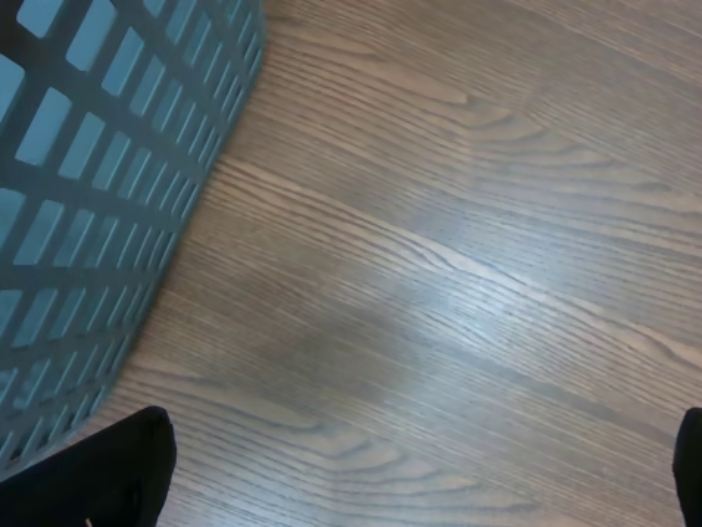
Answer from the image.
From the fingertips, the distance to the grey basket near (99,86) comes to 7 in.
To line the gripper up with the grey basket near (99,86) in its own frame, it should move 5 in left and 2 in up.
